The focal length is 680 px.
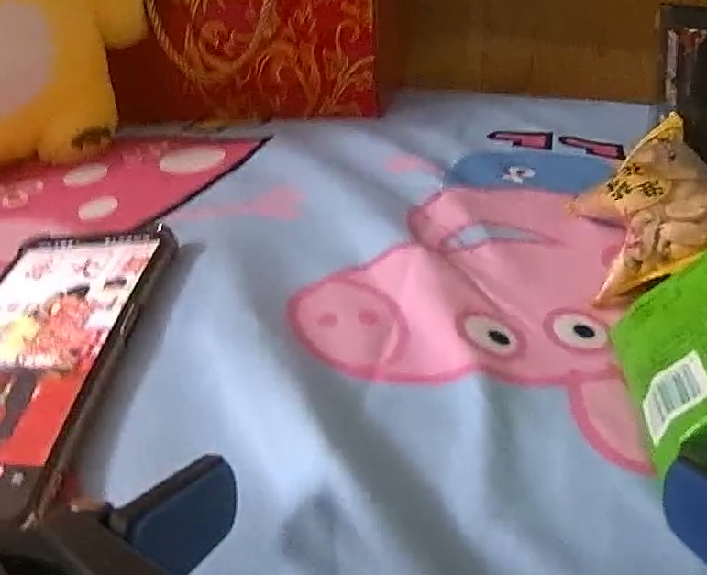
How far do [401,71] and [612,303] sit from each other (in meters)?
0.309

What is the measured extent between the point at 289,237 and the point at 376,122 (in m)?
0.154

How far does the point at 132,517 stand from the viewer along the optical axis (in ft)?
0.323

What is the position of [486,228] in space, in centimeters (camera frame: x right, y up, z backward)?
(5.3, 2.4, -27.1)

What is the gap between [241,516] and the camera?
0.158 m

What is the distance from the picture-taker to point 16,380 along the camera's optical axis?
199 mm

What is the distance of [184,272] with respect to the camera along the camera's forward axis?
259mm

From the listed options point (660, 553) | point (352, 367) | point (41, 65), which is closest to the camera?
point (660, 553)

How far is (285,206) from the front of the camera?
0.302 m

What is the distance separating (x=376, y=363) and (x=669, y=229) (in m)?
0.104

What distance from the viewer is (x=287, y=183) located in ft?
1.060

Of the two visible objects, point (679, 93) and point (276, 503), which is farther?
point (679, 93)

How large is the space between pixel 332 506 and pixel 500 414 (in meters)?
0.053

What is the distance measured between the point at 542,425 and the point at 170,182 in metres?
0.242

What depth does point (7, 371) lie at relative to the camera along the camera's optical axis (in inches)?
8.00

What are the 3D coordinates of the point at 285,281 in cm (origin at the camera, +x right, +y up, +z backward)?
(-2.5, 0.2, -24.7)

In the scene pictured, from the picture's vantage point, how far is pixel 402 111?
1.403 feet

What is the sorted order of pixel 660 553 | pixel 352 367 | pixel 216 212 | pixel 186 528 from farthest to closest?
pixel 216 212, pixel 352 367, pixel 660 553, pixel 186 528

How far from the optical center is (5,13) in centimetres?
32.8

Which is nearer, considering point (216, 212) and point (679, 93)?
point (679, 93)

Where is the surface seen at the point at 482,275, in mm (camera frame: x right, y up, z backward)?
(46, 4, -242)

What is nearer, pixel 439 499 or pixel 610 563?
pixel 610 563

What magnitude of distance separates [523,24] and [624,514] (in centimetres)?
41.2
